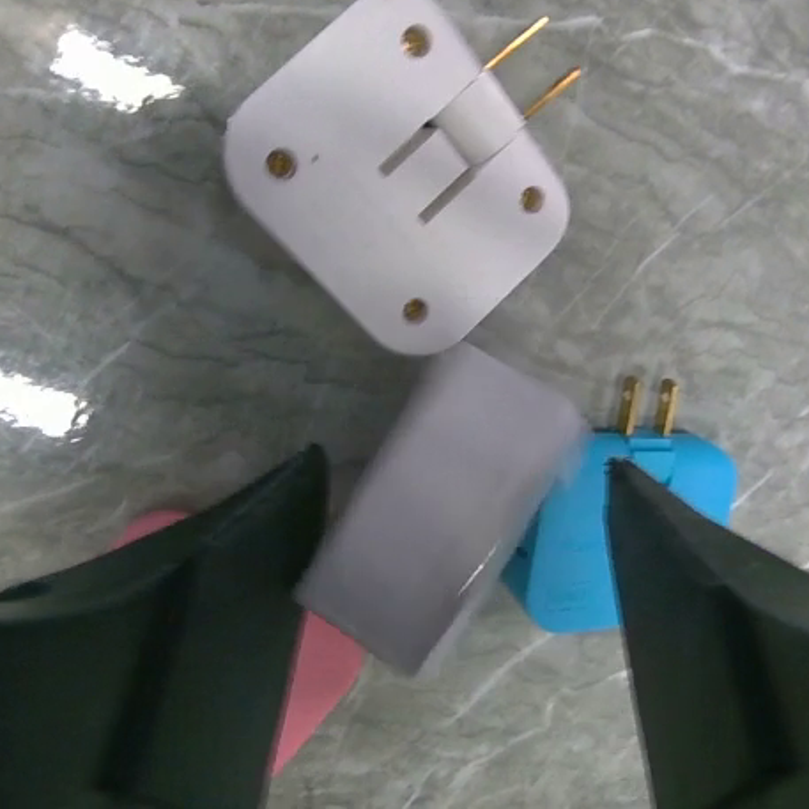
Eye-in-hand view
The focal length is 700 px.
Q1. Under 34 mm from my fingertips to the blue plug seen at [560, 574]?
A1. No.

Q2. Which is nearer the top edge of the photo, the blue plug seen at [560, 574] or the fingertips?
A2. The fingertips.

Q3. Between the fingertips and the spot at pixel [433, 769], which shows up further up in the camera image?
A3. The fingertips.

